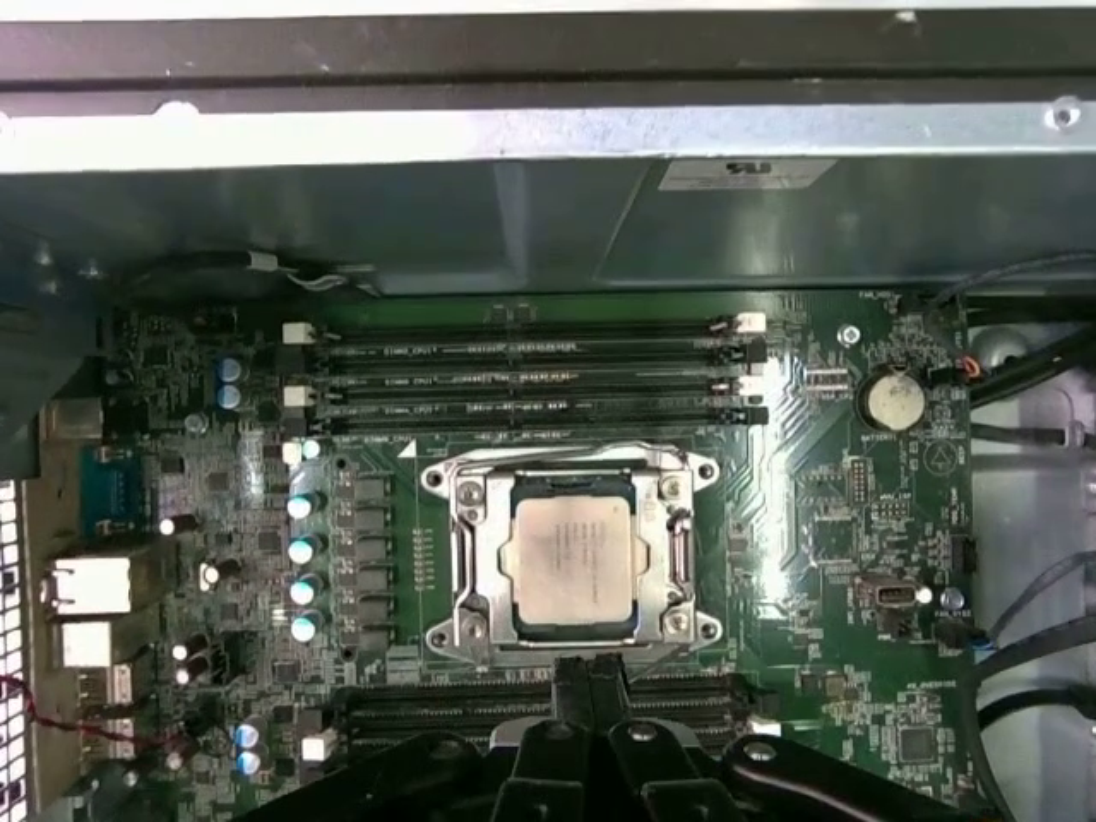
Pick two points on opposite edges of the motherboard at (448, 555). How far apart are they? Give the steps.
Real span: about 28.3 cm
Edge pixels: (141, 564), (971, 540)
Apparent span = sqrt((971 - 141)^2 + (564 - 540)^2) = 830 px
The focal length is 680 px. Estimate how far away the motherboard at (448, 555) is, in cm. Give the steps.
Distance from the camera = focal length * real span / apparent span = 680 * 28.3 / 830 = 23.2 cm
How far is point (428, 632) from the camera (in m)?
0.236
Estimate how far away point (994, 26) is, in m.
0.087
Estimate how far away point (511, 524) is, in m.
0.232
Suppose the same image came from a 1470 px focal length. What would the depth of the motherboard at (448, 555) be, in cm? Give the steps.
Distance from the camera = focal length * real span / apparent span = 1470 * 28.3 / 830 = 50.1 cm
